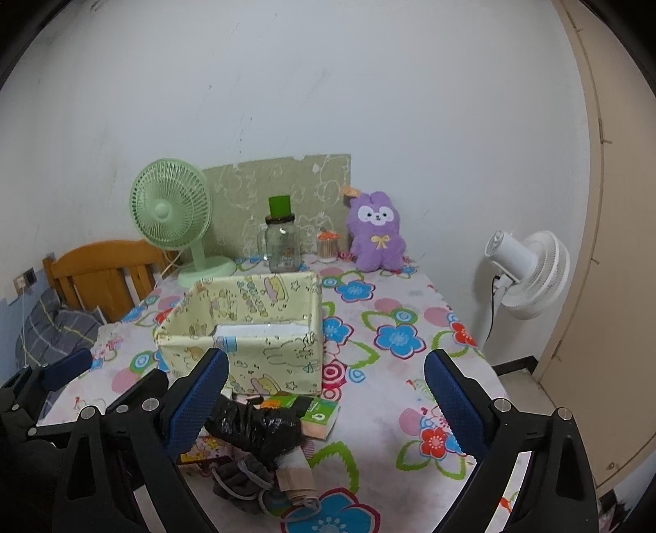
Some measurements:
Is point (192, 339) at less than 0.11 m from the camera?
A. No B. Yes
A. No
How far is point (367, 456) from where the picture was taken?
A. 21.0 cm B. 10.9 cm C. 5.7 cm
A. 21.0 cm
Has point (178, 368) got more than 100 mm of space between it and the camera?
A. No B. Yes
B. Yes
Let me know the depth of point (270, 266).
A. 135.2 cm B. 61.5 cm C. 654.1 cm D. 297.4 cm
B. 61.5 cm
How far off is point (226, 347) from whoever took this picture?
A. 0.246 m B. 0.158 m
A. 0.246 m
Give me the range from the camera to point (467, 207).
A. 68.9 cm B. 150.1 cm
A. 68.9 cm
